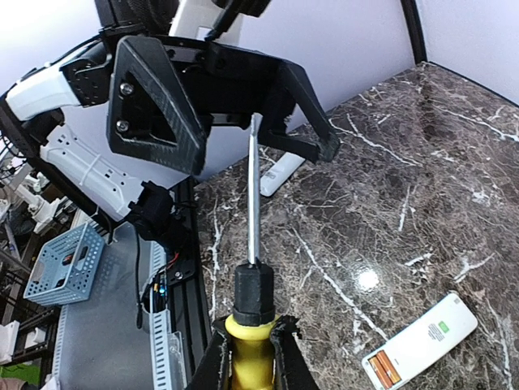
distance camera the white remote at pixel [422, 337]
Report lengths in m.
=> About 0.241 m
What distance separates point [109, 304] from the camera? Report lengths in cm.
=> About 53.9 cm
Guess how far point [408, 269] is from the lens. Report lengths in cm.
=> About 31.7 cm
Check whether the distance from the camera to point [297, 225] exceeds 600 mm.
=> Nope
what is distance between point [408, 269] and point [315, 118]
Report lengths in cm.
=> About 27.0 cm
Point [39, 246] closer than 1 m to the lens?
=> Nope
